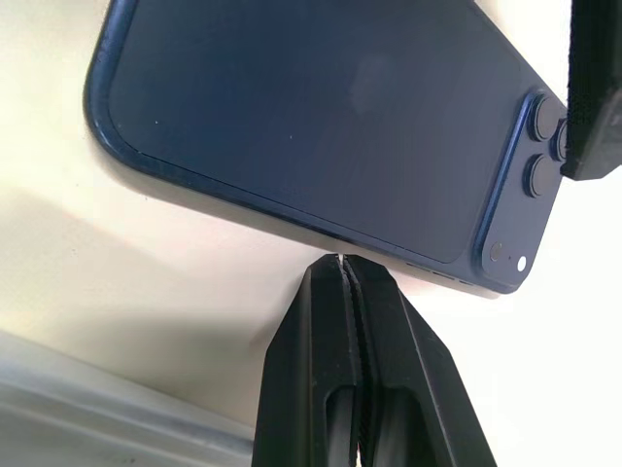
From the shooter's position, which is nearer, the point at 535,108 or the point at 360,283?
the point at 360,283

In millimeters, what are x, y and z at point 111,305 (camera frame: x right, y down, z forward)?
(-39, 15, 77)

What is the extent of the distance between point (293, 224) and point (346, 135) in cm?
2.4

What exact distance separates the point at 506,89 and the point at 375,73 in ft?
0.194

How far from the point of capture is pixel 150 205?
77 mm

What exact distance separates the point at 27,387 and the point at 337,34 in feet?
0.309

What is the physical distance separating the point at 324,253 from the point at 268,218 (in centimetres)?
1.8

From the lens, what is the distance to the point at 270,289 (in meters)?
0.093

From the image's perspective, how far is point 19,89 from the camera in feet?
0.213

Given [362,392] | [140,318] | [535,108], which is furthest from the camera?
[535,108]

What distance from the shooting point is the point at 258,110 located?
0.077 metres

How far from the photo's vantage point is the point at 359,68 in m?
0.089

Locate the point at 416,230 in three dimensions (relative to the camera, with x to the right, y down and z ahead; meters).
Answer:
(0.030, -0.001, 0.103)

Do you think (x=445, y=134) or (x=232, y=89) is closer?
(x=232, y=89)

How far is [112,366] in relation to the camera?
0.255 ft

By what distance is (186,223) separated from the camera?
0.081 m

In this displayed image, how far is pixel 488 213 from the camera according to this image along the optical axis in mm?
123

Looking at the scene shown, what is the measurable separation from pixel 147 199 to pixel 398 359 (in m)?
0.056

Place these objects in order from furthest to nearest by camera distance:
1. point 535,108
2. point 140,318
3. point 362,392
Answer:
1. point 535,108
2. point 140,318
3. point 362,392

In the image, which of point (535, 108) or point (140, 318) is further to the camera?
point (535, 108)

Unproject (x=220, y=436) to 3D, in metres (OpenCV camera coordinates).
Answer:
(-0.020, 0.047, 0.088)

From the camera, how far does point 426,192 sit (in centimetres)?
10.2
